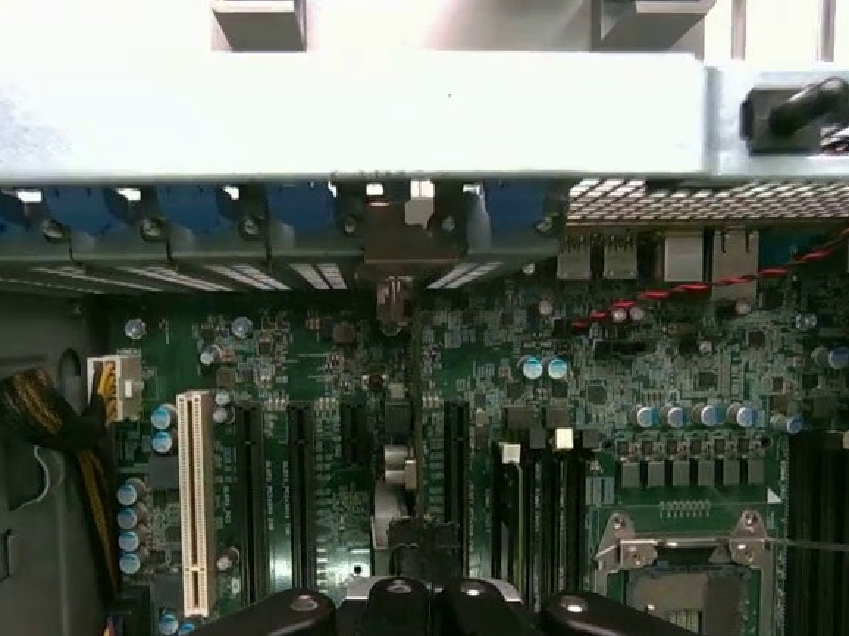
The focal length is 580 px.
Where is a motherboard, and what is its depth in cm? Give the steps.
Location: (533, 441)
Edge pixels: (115, 444), (791, 462)
Size in pixels = sqrt((791 - 115)^2 + (462 - 444)^2) = 676 px
True size ≈ 27.2 cm
Distance from the camera = focal length * true size / size in pixels = 580 * 27.2 / 676 = 23.3 cm
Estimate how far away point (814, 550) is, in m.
0.233
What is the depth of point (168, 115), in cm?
7.7
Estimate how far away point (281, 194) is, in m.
0.104
